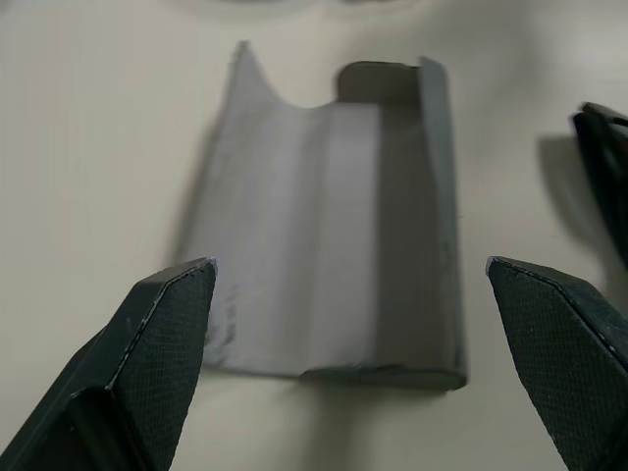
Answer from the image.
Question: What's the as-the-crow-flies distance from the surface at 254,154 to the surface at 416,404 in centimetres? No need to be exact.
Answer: 14

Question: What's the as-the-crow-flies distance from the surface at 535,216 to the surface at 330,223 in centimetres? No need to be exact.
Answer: 9

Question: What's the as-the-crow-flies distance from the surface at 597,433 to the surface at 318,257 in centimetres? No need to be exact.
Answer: 12

